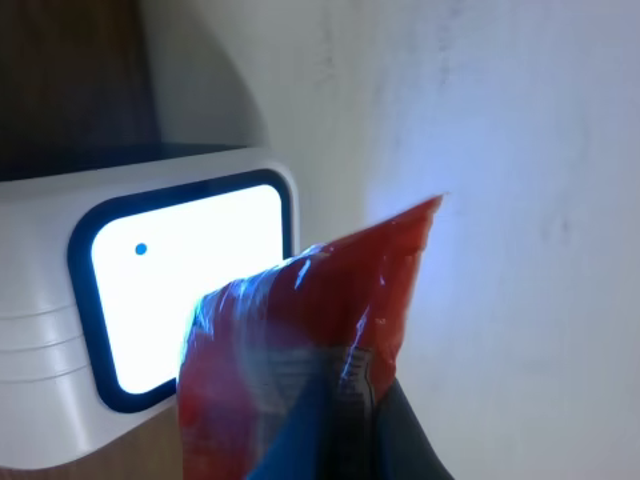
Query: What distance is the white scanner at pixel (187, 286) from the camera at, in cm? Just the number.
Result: 15.6
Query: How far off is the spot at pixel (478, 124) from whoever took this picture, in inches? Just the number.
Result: 7.2
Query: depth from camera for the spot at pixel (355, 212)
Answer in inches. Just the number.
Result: 8.7
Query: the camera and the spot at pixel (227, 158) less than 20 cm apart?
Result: yes
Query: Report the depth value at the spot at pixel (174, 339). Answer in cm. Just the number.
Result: 15.6
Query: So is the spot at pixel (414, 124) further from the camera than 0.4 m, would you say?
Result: no
